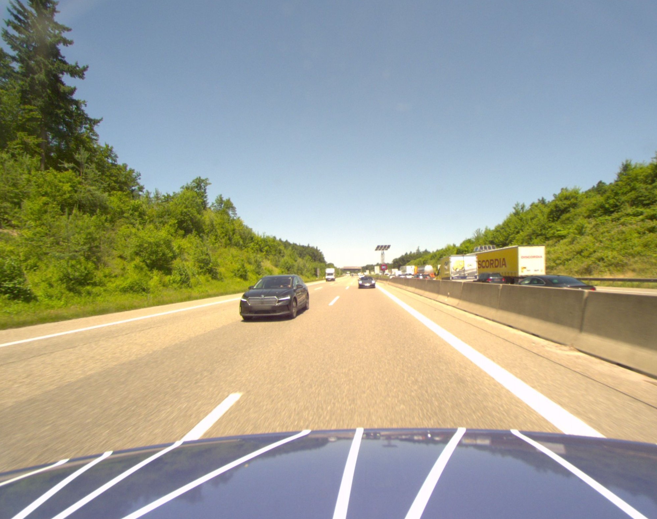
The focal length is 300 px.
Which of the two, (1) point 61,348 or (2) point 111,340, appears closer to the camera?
(1) point 61,348

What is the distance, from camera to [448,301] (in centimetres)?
1345

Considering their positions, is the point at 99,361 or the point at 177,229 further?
the point at 177,229

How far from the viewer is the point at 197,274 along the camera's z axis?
32.4m

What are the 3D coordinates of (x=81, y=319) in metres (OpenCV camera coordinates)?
(-10.54, 2.66, 14.14)

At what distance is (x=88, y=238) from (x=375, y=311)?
20176mm

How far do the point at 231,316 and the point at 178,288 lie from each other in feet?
56.3

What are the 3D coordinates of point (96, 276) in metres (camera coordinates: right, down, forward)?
(-15.11, 1.22, 21.71)

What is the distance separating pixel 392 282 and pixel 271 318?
3119 cm

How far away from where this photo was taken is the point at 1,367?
670 centimetres

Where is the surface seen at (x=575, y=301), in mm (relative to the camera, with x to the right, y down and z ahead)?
(4871, 832, 5380)

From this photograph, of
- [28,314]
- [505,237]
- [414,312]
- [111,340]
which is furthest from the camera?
[505,237]

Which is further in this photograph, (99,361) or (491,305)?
(491,305)

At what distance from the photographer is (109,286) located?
2161 cm

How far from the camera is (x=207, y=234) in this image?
55.1 meters

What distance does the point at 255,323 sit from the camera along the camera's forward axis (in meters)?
11.0

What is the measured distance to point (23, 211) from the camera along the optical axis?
2340cm

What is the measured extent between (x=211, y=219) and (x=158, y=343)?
1986 inches

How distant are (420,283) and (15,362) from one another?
19.3m

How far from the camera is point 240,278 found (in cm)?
4410

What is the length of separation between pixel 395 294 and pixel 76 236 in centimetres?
2279

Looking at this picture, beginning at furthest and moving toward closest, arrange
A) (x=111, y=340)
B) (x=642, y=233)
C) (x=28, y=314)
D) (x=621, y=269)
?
(x=642, y=233) > (x=621, y=269) > (x=28, y=314) > (x=111, y=340)

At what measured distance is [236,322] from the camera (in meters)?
11.4
